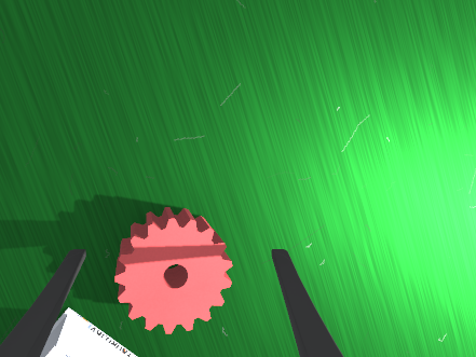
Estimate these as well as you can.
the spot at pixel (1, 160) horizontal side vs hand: left
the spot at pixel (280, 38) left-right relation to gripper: right
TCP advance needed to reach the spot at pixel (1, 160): 0.6 inches
